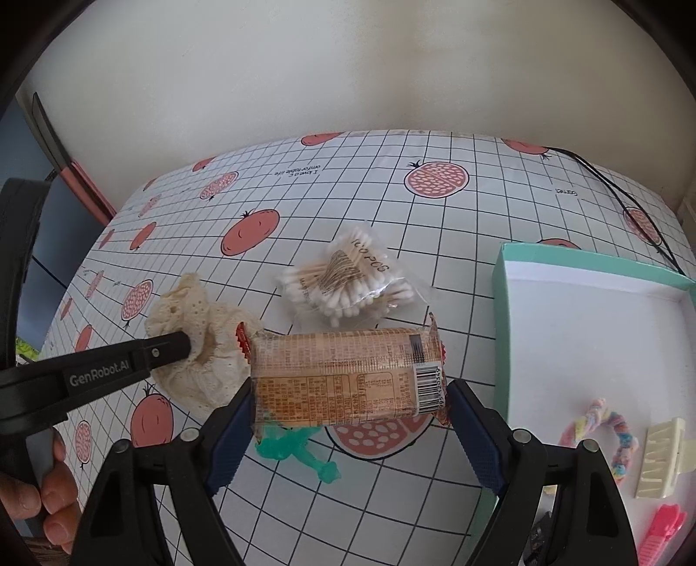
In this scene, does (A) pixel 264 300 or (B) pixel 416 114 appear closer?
(A) pixel 264 300

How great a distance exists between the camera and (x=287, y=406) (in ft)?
0.319

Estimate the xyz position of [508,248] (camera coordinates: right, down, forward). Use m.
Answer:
(0.097, -0.036, 0.142)

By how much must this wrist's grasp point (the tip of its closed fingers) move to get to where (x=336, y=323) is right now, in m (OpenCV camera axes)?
(-0.009, -0.027, 0.023)

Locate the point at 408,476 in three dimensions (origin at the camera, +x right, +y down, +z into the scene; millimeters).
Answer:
(30, 90, 121)

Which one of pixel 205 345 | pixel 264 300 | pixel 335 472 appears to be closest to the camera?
pixel 335 472

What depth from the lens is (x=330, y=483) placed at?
0.128m

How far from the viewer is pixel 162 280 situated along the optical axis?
0.869ft

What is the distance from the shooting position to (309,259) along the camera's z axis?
217 millimetres

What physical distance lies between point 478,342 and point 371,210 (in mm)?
147

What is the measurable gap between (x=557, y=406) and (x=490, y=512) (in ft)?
0.242

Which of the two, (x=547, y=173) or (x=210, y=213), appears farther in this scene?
(x=210, y=213)

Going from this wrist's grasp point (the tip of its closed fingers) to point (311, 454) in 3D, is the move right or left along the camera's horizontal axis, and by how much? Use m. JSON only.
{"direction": "left", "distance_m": 0.024}

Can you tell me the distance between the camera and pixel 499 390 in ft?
0.400

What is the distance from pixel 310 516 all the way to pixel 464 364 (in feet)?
0.419

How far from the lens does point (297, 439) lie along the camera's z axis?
0.139m

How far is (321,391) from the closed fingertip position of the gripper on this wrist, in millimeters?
32

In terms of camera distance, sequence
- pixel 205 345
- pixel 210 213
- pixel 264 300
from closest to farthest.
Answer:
pixel 205 345 < pixel 264 300 < pixel 210 213

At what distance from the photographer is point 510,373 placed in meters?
0.107

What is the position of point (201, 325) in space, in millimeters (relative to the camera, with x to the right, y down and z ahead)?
(-99, 12, 157)

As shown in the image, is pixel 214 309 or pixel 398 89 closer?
pixel 214 309

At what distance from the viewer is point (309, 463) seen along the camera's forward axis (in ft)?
0.446

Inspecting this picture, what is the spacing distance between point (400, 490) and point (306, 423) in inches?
2.84

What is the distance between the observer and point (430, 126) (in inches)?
13.15

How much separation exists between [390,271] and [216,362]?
0.122 m

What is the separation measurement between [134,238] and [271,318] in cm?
42.2

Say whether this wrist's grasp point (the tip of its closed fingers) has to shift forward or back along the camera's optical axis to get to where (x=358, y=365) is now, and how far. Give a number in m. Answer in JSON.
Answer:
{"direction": "back", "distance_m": 0.024}
